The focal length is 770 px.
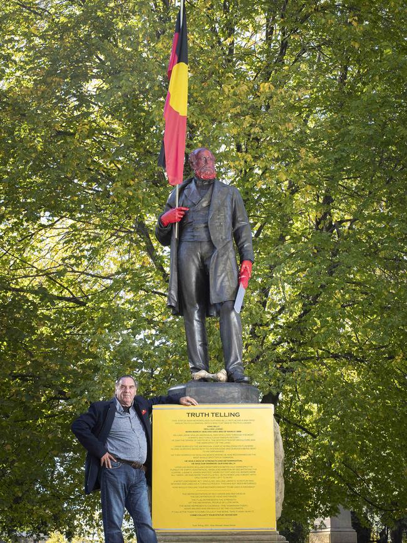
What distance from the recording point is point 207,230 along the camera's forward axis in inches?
248

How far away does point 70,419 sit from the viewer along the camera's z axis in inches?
535

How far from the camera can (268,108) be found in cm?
1338

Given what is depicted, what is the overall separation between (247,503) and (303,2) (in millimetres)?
10578

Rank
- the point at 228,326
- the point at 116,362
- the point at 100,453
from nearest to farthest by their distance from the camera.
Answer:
the point at 100,453, the point at 228,326, the point at 116,362

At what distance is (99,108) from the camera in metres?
14.2

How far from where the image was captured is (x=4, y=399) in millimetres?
12273

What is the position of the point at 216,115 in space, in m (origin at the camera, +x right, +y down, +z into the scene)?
(0.21, -2.51, 12.47)

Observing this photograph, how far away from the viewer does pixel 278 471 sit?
5.81 m

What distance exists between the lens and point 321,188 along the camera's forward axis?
13750 millimetres

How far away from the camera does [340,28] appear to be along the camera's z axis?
513 inches

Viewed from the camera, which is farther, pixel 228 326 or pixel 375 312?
pixel 375 312

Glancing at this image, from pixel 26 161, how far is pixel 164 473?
8.78m

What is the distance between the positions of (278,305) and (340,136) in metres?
3.10

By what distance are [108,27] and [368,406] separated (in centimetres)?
788

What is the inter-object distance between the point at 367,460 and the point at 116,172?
7.02 meters

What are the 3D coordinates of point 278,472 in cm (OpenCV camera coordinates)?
(57, 151, 580)

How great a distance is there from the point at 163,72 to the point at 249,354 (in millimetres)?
4650

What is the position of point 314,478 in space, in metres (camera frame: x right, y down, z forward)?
(2.15, 4.01, 14.98)

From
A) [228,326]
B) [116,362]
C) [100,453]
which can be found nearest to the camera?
[100,453]

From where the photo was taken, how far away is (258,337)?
43.1 ft

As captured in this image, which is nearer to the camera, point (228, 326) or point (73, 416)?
point (228, 326)
